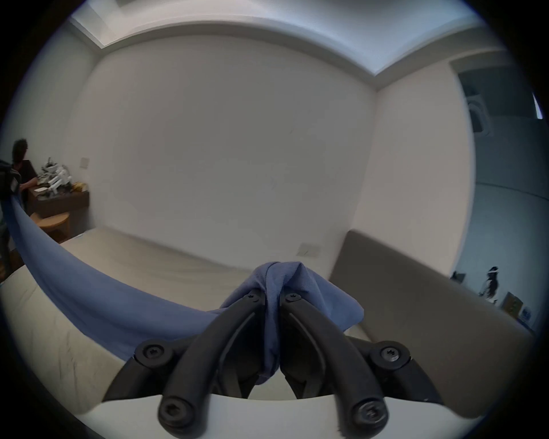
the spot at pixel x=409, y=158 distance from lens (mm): 717
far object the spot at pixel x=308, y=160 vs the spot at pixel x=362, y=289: spot at pixel x=308, y=160
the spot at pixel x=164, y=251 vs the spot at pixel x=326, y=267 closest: spot at pixel x=164, y=251
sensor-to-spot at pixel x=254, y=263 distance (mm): 1146
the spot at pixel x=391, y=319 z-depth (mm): 561
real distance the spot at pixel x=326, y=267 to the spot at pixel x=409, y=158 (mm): 1011
